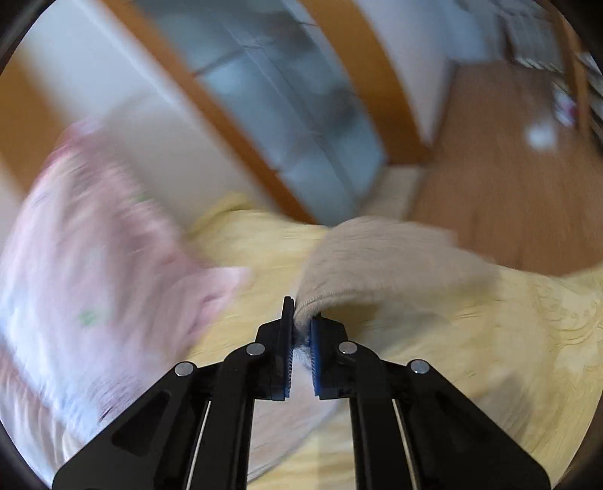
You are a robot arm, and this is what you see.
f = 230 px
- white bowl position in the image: white bowl not visible
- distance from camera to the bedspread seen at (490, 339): 0.101 m
